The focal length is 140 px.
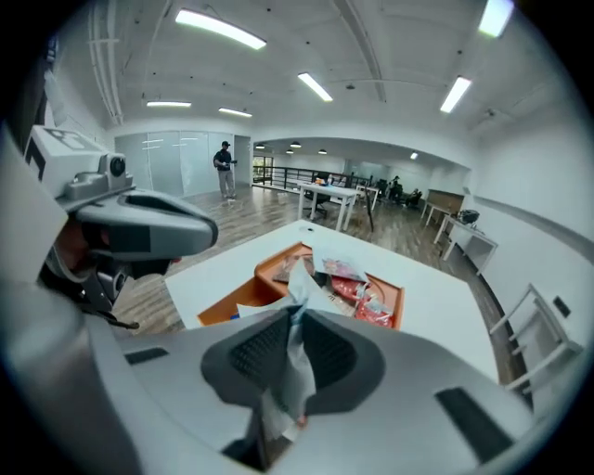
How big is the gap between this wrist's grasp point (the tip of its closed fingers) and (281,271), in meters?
0.138

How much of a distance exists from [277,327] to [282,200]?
13.388 ft

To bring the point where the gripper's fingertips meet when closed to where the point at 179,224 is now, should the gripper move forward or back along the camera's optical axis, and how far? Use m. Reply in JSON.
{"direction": "back", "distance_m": 0.031}

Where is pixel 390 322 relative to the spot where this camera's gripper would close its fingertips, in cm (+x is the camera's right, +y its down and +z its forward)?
(13.7, 6.4, 5.6)

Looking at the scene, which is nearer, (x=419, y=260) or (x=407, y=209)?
(x=419, y=260)

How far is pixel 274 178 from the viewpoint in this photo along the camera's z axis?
17.470 ft

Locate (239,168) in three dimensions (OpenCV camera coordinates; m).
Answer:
(-2.454, -3.006, 5.196)

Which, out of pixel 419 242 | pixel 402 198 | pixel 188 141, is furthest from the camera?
pixel 402 198

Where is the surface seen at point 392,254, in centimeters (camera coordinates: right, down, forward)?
(35.0, 5.3, 46.9)

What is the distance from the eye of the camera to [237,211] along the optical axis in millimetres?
2965

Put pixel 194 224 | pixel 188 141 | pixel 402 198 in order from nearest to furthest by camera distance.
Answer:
1. pixel 194 224
2. pixel 188 141
3. pixel 402 198

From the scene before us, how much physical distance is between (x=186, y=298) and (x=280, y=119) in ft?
18.640

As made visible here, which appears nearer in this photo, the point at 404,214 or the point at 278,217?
the point at 278,217

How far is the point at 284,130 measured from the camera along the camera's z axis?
161.63 inches

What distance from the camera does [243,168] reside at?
529.8 cm

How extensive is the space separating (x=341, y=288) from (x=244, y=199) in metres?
4.143

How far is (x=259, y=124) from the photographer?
438.8cm

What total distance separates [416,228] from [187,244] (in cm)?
453.0

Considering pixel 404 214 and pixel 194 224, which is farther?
pixel 404 214

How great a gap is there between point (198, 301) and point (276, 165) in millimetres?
6180

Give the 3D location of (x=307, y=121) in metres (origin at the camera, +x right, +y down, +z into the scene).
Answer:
(0.271, -3.716, 3.610)

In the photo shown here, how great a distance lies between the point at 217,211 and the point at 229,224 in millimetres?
879

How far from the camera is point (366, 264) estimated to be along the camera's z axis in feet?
1.336

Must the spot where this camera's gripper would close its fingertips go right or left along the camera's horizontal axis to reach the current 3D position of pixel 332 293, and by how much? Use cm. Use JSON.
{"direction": "right", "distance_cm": 5.7}

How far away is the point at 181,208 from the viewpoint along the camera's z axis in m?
0.098

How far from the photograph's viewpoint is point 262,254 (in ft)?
1.338

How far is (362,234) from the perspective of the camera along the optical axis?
97.67 inches
